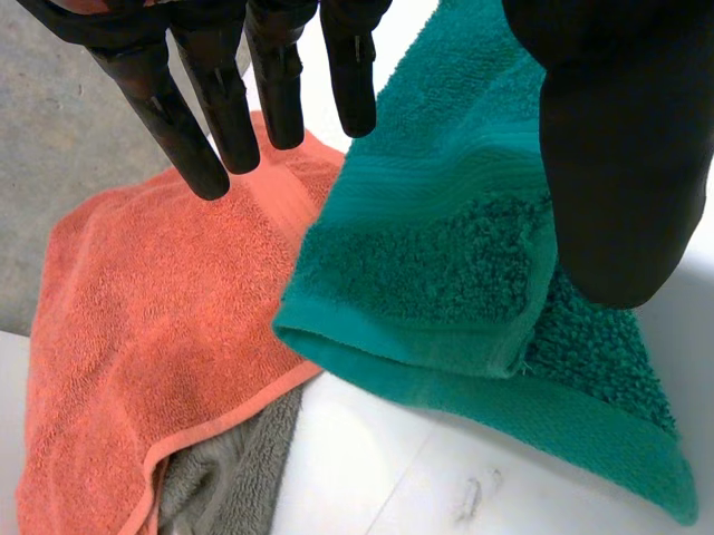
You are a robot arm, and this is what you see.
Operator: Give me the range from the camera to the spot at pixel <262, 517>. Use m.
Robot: 0.221
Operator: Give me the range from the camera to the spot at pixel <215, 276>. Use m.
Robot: 0.280
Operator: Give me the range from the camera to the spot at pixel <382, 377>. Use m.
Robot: 0.194
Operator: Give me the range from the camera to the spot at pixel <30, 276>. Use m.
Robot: 0.622
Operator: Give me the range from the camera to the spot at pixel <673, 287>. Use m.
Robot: 0.156
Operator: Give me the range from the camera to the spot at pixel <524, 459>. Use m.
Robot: 0.161
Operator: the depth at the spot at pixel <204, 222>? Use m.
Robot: 0.291
